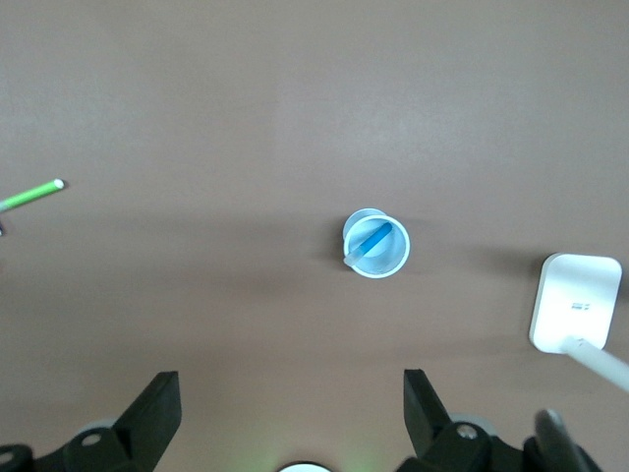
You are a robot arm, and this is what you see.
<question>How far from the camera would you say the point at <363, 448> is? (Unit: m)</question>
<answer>0.689 meters</answer>
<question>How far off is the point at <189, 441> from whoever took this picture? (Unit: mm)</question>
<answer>697 millimeters</answer>
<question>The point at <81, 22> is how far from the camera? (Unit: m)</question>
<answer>0.573 meters</answer>
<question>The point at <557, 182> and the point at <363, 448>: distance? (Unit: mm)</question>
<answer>565 millimeters</answer>
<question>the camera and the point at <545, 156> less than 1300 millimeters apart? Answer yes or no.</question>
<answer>Yes</answer>
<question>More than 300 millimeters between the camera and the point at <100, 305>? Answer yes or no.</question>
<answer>Yes</answer>
